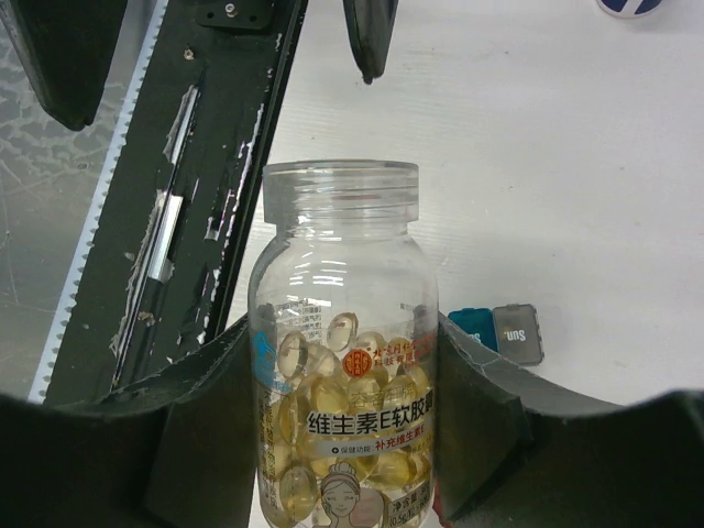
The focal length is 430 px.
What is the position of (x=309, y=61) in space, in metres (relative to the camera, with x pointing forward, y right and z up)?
(0.363, -0.036, 0.174)

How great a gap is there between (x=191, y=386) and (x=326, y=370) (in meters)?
0.03

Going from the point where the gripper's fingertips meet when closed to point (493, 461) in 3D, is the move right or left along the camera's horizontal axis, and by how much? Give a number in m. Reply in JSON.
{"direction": "right", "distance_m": 0.026}

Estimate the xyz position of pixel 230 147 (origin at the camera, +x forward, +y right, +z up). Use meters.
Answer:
(0.351, -0.100, 0.096)

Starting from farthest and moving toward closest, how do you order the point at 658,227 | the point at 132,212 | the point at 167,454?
the point at 132,212 → the point at 658,227 → the point at 167,454

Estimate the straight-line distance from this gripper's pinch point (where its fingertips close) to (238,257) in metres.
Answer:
0.20

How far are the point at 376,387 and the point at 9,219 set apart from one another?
0.40m

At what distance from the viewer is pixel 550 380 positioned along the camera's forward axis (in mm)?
287

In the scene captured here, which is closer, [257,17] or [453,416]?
[453,416]

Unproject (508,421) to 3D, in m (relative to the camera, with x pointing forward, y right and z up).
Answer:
(0.066, 0.024, -0.024)

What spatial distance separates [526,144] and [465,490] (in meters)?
0.29

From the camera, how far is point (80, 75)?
127 mm

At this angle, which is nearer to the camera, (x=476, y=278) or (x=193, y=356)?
(x=193, y=356)

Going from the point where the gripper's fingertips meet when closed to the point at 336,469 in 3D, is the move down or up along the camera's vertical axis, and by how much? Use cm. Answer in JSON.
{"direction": "down", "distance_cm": 2.8}

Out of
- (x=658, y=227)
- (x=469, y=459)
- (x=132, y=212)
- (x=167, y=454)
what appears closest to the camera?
(x=167, y=454)

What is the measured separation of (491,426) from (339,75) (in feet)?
1.12

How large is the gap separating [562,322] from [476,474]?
242 millimetres

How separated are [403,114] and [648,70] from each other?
0.19 m

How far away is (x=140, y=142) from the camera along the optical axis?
0.36 meters

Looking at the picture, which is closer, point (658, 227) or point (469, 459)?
point (469, 459)

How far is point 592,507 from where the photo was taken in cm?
5.0

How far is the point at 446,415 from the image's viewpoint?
0.11 metres

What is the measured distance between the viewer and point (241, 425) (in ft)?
0.34

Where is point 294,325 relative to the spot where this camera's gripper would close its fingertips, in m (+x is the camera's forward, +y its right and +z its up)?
(-0.053, -0.011, 0.003)

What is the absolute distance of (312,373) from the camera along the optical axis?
0.09m

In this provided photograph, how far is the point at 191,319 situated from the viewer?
1.063 ft

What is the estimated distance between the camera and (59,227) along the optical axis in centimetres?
35.1
